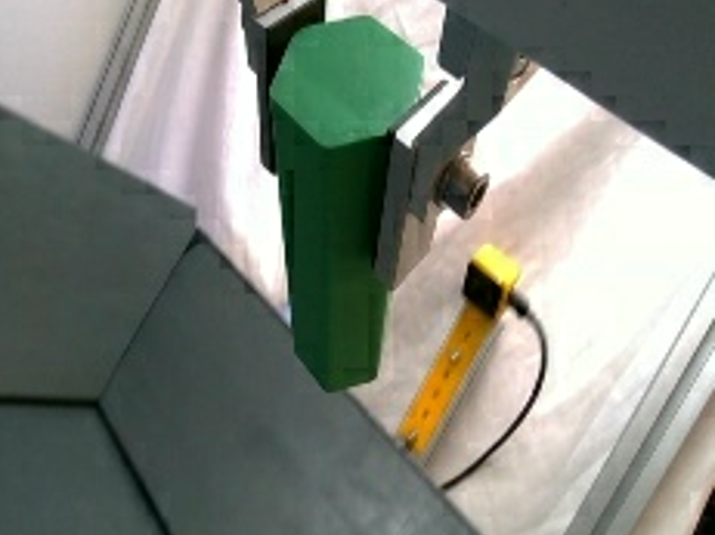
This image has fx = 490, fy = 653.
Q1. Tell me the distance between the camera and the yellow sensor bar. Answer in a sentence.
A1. It's roughly 47.0 cm from the lens.

